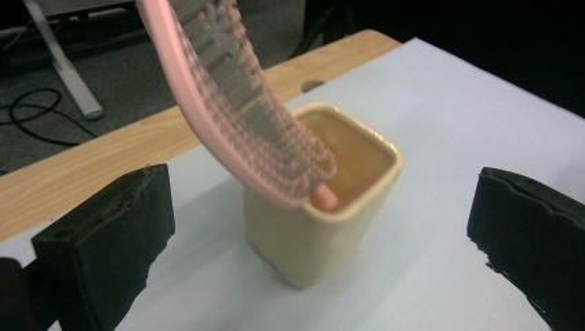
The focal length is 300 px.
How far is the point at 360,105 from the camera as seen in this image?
401 mm

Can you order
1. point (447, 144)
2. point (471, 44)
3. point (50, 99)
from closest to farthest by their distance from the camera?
point (447, 144)
point (471, 44)
point (50, 99)

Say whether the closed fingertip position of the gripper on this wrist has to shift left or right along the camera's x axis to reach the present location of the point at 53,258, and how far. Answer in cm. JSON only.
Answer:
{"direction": "left", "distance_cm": 5.2}

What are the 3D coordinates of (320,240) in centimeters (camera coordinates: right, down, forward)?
(1.6, 4.2, 16.9)

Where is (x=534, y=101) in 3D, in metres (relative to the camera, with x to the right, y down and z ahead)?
(0.367, -0.098, 0.450)

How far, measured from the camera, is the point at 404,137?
1.208 feet

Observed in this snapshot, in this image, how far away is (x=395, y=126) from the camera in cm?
37.9

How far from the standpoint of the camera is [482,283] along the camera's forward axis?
0.255 m

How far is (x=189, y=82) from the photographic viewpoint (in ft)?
0.267

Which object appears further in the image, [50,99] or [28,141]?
[50,99]

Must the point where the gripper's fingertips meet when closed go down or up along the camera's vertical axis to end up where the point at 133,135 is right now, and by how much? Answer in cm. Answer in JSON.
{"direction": "up", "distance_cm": 4.3}

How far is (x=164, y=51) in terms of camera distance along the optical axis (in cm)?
7.9

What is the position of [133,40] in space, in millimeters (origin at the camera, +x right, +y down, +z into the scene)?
(-851, -669, 1587)

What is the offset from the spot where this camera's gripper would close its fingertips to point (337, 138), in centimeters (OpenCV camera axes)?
(2.4, -2.8, 11.2)

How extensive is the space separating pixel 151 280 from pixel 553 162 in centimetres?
46.1

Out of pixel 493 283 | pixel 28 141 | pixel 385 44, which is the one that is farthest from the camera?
pixel 28 141

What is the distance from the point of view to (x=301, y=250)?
0.187 meters

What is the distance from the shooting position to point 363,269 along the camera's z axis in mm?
252

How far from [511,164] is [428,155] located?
0.101 meters

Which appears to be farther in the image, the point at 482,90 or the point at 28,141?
the point at 28,141

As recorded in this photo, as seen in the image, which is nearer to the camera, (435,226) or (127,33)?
(435,226)

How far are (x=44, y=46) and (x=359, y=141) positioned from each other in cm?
187.8

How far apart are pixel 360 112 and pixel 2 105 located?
4.898 feet

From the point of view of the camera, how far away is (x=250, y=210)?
0.212m

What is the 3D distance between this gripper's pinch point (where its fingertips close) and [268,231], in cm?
10.2

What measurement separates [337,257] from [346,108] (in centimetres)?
24.0

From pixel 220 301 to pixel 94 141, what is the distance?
0.244m
